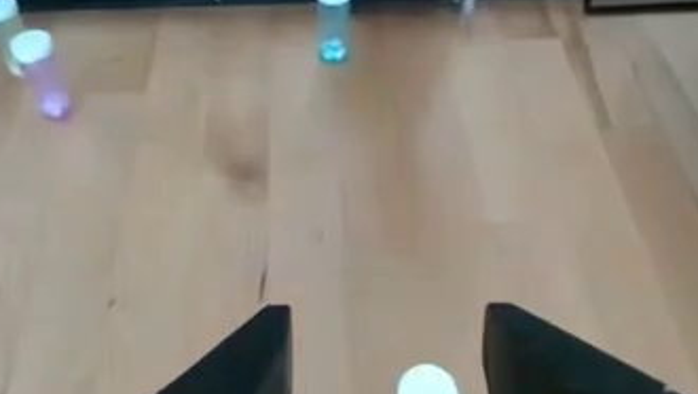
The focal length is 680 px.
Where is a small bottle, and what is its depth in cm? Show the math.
Position in the image: (30, 45)
Edge pixels: (25, 33), (67, 114)
Apparent size = √((67 − 25)² + (114 − 33)²) = 91 px
True size ≈ 6.3 cm
Distance from the camera = focal length × true size / apparent size = 680 × 6.3 / 91 = 47.1 cm
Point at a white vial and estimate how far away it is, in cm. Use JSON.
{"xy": [426, 392], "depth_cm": 30.7}
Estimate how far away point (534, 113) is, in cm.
50.6
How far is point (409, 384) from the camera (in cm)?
31.0
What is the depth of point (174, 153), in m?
0.484
